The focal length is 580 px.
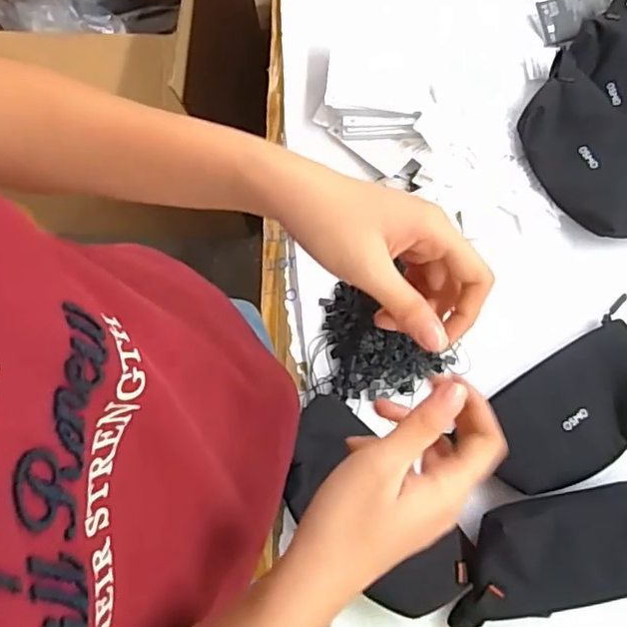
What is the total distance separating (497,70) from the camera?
61.9cm

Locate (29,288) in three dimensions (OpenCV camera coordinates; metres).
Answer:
(-0.098, -0.009, 0.210)

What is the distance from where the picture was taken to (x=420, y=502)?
286 millimetres

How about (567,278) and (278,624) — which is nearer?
(278,624)

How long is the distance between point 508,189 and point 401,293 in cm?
34.7

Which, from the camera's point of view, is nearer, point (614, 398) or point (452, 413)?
point (452, 413)

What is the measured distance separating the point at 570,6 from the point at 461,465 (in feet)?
1.905

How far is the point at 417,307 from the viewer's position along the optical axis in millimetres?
299

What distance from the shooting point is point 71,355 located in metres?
0.218

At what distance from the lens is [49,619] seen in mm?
217

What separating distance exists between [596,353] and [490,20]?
39.7cm

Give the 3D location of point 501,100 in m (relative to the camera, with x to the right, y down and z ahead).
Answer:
(0.206, -0.233, 0.606)

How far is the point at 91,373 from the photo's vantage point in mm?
227

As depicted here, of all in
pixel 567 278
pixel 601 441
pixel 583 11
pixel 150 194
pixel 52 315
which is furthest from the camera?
pixel 583 11

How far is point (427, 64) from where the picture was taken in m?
0.617

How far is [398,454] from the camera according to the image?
0.287m

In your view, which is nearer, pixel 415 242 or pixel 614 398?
pixel 415 242

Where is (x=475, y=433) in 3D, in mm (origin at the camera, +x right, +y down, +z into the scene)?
(89, 65, 317)

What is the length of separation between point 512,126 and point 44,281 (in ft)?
1.716

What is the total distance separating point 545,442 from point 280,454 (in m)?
0.246

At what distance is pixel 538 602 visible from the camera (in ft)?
1.538

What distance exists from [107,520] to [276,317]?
32.1cm

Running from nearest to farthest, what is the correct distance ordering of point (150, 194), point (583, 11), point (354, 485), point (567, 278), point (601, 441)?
1. point (354, 485)
2. point (150, 194)
3. point (601, 441)
4. point (567, 278)
5. point (583, 11)
